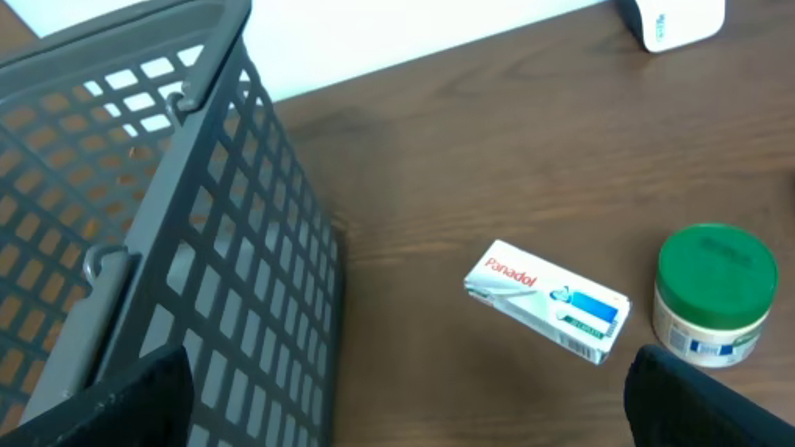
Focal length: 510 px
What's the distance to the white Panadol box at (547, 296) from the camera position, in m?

0.392 metres

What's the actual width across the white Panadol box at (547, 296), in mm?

52 millimetres

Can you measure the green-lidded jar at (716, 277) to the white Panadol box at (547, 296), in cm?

12.0 centimetres

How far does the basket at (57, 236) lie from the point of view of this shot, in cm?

45.8 centimetres

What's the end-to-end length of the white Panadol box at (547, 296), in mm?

121 millimetres

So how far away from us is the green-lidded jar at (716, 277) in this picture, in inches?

12.1 inches

